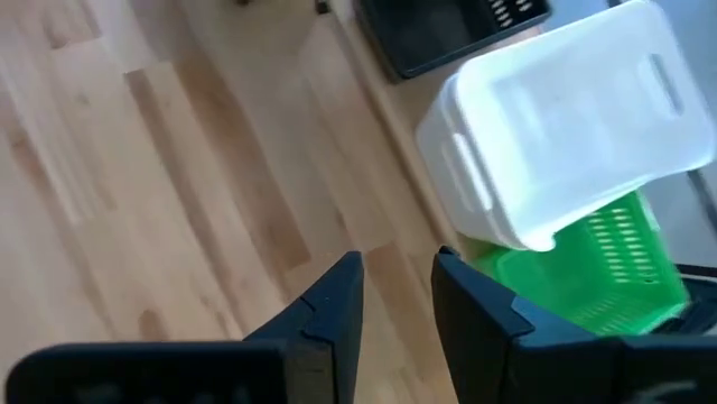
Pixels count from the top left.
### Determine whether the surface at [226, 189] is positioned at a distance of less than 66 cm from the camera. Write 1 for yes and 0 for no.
1

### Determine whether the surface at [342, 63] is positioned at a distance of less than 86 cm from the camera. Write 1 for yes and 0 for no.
1

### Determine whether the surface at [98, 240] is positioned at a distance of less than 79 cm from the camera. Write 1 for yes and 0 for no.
1

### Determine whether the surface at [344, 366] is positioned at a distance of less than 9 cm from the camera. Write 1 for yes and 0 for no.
1

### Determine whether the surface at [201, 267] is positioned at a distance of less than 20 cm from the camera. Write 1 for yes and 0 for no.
0

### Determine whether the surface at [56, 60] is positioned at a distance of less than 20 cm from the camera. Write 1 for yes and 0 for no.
0

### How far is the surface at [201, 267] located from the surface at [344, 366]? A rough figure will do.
31 cm

